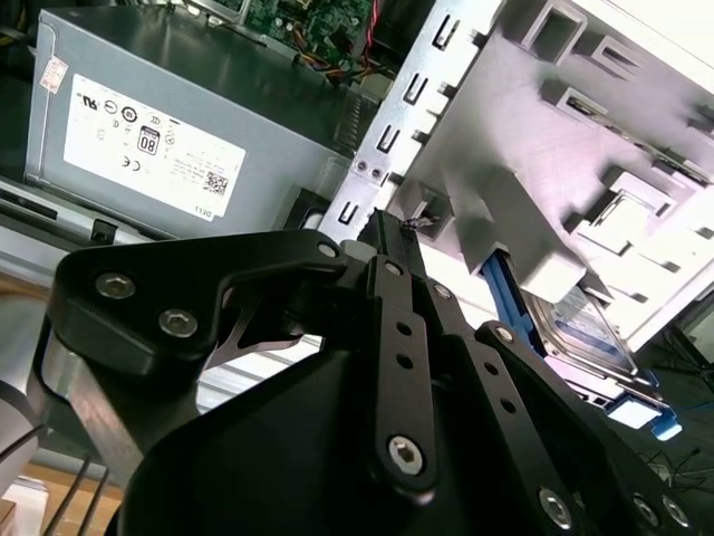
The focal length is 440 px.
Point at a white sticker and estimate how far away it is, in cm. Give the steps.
Location: (123, 140)
Edge pixels: (69, 117), (232, 187)
Span in the image = √((232 − 69)² + (187 − 117)²) = 177 px
True span ≈ 7.6 cm
Distance = focal length × true span / span in the image = 440 × 7.6 / 177 = 18.9 cm
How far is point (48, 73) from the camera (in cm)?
18.5
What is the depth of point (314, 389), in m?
0.08
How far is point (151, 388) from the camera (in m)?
0.07
